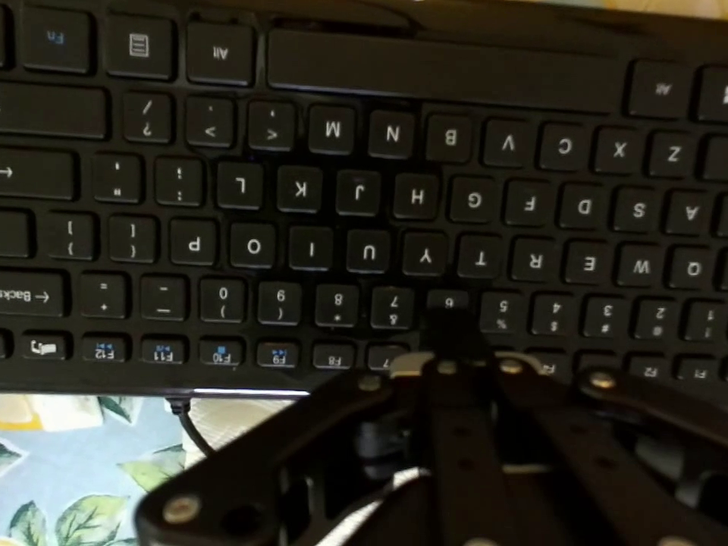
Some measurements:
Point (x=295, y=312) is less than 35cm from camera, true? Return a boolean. true
